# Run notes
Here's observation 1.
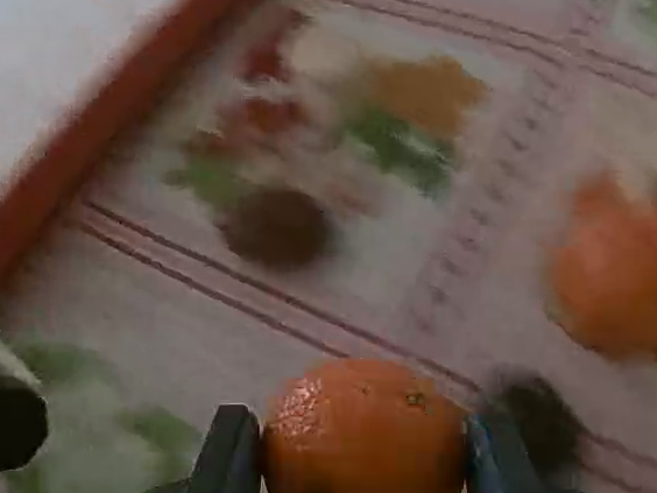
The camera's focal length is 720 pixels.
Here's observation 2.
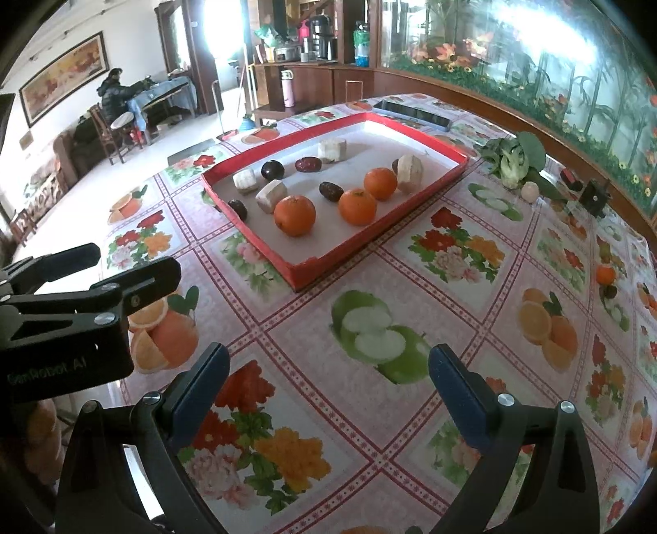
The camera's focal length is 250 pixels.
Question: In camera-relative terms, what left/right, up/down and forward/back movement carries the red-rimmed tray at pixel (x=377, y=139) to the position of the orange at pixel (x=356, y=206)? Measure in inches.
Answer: left 2.1 inches, then down 5.8 inches, then back 5.2 inches

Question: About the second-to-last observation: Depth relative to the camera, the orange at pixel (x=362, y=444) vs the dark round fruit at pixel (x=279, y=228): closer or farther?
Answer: closer

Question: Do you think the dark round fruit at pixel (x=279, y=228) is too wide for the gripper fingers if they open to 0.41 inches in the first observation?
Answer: yes

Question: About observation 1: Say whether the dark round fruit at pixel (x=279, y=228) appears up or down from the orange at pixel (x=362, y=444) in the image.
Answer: up

